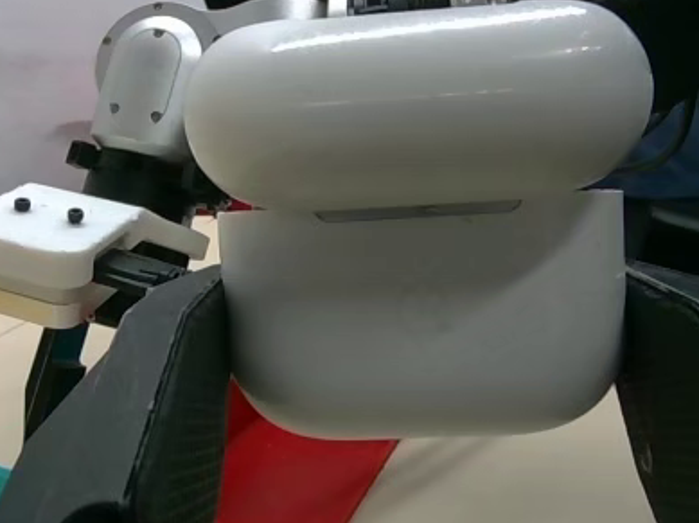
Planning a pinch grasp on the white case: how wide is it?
Around 28 mm, I'd say.

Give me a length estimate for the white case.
Somewhere around 50 mm.

